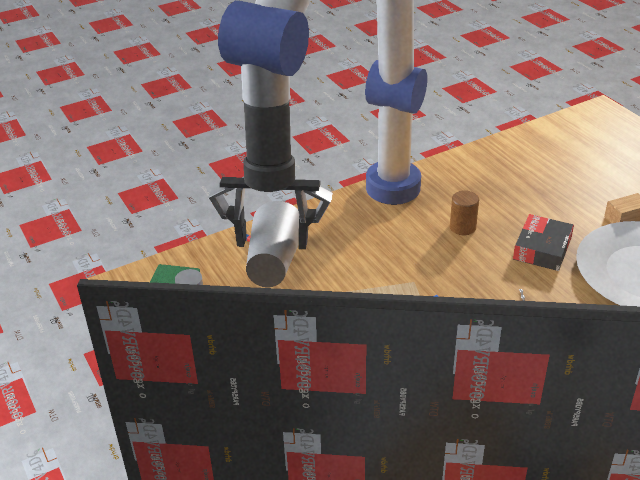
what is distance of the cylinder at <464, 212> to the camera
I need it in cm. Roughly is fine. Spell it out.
one hundred thirty-seven centimetres

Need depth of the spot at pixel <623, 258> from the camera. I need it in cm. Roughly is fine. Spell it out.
one hundred thirty-four centimetres

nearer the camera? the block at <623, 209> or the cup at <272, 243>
the cup

